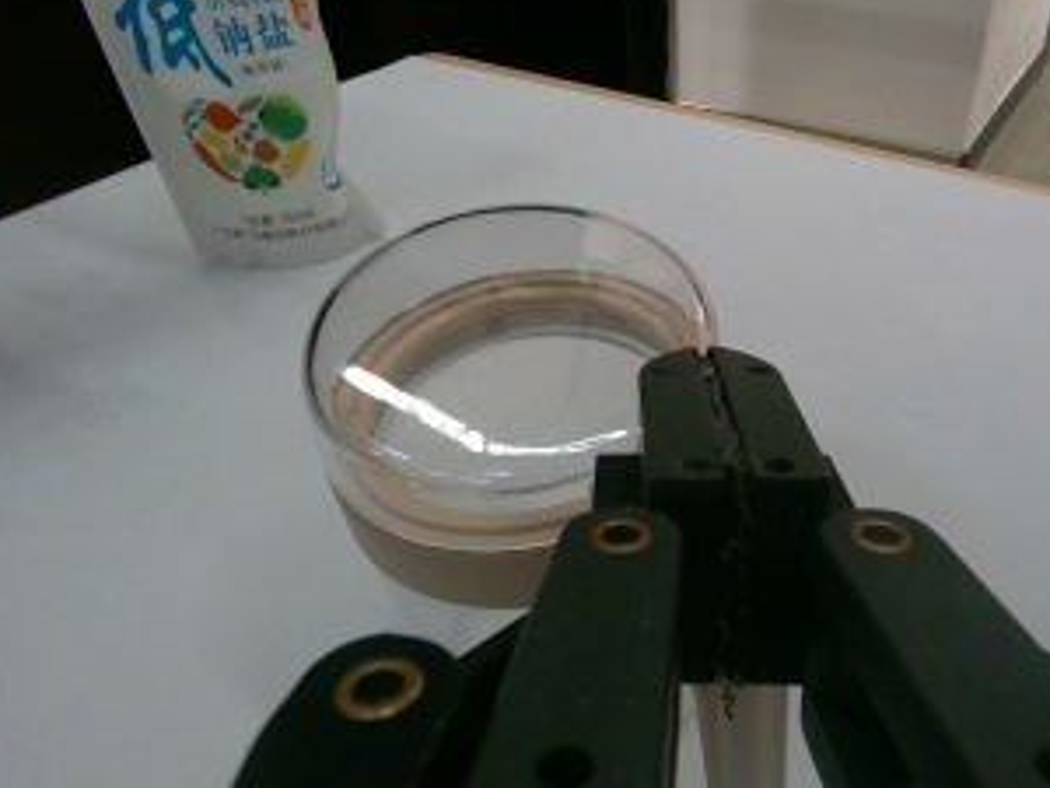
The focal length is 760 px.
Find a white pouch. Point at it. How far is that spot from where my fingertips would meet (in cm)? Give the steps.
Where the fingertips would meet: at (698, 425), depth ≈ 11.2 cm
White pouch: at (204, 19), depth ≈ 30.1 cm
Ahead = object depth − fingertip depth = 30.1 − 11.2 = 18.9 cm
Right of the fingertips ≈ -18.2 cm
Down from the fingertips ≈ -14.8 cm
Straight-line distance = √(ahead² + right² + down²) = √(18.9² + (-18.2)² + (-14.8)²) = 30.1 cm
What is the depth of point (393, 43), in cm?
140.2
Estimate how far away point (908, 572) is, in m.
0.065
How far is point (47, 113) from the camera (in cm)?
90.9
